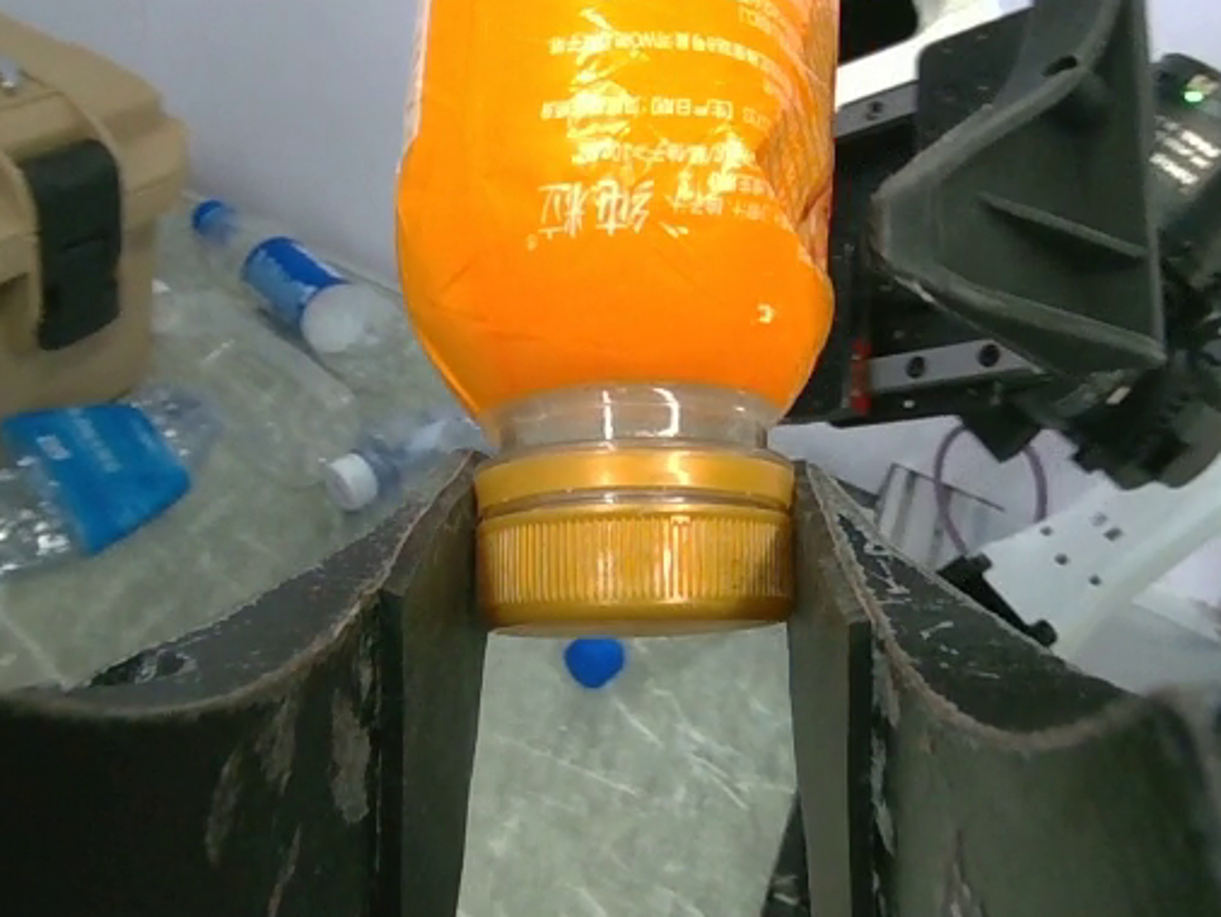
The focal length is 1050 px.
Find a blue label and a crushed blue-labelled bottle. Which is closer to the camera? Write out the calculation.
Blue label: at (107, 459), depth ≈ 57.7 cm
Crushed blue-labelled bottle: at (326, 307), depth ≈ 72.9 cm
Depths: 57.7 < 72.9
Answer: blue label
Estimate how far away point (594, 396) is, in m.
0.124
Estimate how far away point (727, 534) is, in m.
0.121
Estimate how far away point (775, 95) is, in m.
0.132
